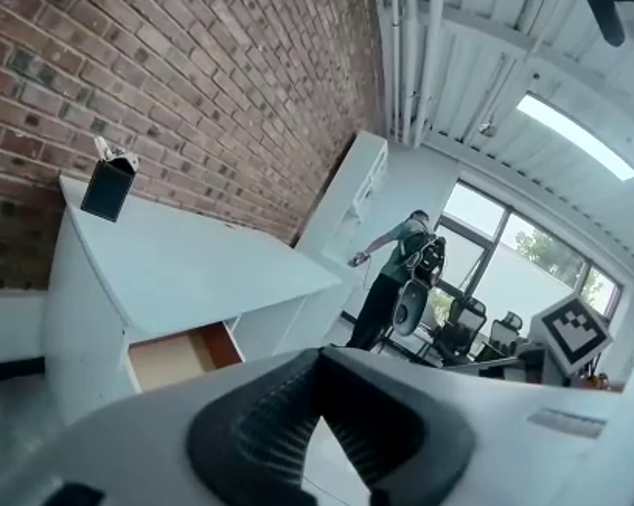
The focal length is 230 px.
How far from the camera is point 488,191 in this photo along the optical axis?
2865 mm

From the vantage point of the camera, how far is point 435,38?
3.707 ft

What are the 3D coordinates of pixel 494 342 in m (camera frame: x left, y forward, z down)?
(-2.184, 2.423, 1.138)

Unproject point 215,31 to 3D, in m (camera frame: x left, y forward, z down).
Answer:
(0.345, 0.556, -0.740)

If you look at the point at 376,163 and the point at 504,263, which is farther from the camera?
the point at 504,263

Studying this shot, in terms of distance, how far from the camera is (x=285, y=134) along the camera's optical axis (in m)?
1.21

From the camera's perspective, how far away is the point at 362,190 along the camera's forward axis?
2.00m

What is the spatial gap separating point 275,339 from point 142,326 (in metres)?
0.93

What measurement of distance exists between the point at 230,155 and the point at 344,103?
107.0 cm

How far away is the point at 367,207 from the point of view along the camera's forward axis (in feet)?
8.58

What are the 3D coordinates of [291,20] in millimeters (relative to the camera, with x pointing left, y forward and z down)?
(113, 750, -1018)

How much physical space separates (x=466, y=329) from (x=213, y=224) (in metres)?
2.98

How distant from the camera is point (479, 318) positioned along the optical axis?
2532 millimetres

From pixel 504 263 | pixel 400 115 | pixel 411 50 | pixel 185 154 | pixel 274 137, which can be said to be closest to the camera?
pixel 185 154

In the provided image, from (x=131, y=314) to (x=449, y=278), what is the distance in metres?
3.56

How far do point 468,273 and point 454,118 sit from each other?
210.2cm

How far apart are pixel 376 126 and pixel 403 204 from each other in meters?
1.08

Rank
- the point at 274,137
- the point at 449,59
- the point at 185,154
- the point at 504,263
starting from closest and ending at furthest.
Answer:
the point at 185,154, the point at 274,137, the point at 449,59, the point at 504,263

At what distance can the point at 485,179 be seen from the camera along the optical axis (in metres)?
2.70

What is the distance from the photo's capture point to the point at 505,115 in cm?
172.3

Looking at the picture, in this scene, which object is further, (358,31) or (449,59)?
(449,59)

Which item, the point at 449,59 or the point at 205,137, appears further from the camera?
the point at 449,59

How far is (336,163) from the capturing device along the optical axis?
202.6cm
